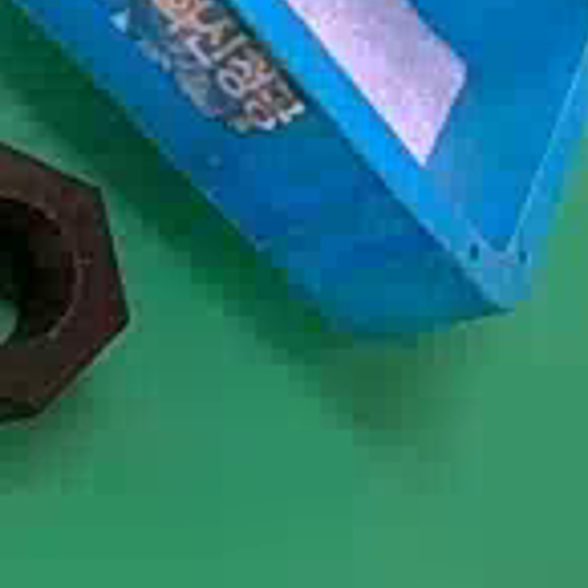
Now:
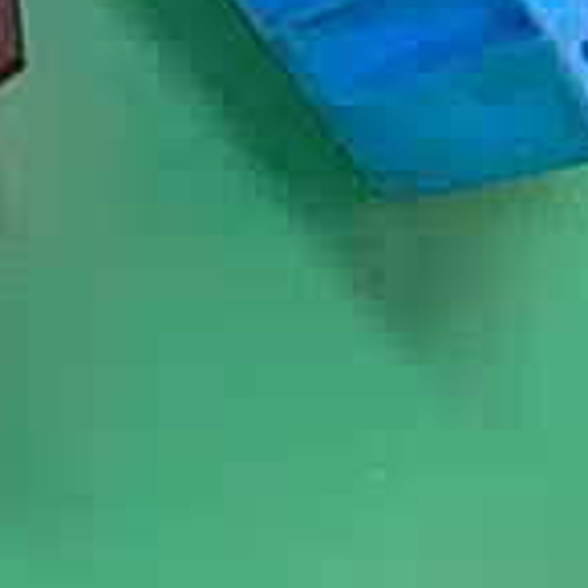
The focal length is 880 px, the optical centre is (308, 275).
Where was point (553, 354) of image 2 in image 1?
[487, 432]
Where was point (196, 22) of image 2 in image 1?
[207, 243]
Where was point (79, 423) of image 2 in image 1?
[166, 537]
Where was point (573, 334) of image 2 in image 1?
[500, 414]
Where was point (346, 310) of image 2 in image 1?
[332, 426]
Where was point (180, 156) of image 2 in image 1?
[208, 339]
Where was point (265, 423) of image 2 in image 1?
[287, 518]
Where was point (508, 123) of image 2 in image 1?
[429, 295]
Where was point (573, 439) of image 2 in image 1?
[511, 494]
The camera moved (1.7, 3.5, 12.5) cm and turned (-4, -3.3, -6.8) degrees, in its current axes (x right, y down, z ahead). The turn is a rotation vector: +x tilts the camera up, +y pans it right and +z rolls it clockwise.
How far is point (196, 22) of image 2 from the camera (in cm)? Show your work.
In image 1: (207, 243)
Lens distortion: small
With the camera's turn undone = (207, 243) rotated by (4, 3.3, 6.8) degrees = (266, 173)
Shift in y = 173 - 22 = 151 px
Pixels from centre = 173 - 275 = -102 px
Depth = (focal length · move down - pixels from centre · move ahead) / shift = (880 · 3.5 - (-102) · 12.5) / 151 = (3080 - (-1275)) / 151 = 4355 / 151 = 28.8 cm
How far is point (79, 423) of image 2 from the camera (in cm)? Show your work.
In image 1: (166, 537)
Lens distortion: small
With the camera's turn undone = (166, 537) rotated by (4, 3.3, 6.8) degrees = (194, 455)
Shift in x = 194 - 79 = 115 px
Pixels from centre = 194 - 308 = -114 px
Depth = (focal length · move right - pixels from centre · move ahead) / shift = (880 · 1.7 - (-114) · 12.5) / 115 = (1496 - (-1425)) / 115 = 2921 / 115 = 25.4 cm
